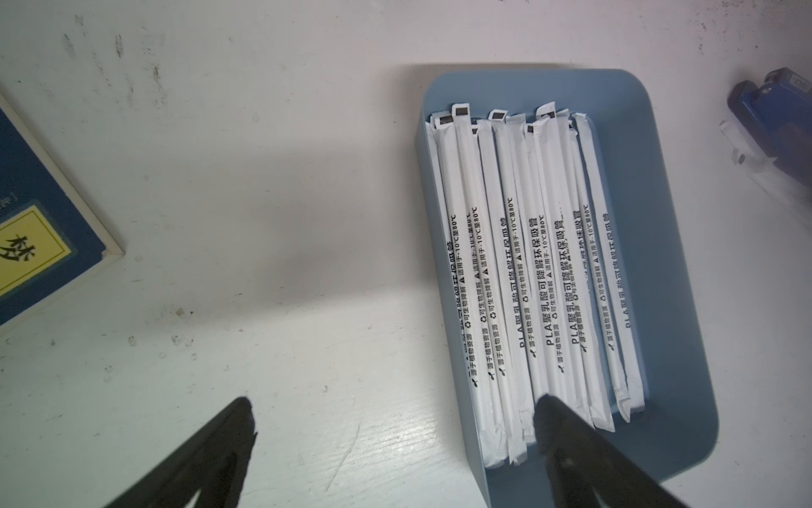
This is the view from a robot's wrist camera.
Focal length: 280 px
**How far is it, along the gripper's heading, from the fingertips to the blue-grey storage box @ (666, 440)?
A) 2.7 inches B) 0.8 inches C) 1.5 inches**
A

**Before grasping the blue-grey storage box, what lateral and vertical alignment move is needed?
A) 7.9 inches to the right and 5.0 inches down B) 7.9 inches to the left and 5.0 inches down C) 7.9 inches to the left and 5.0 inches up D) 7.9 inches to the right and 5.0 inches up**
A

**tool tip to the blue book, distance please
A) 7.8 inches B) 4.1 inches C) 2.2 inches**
A

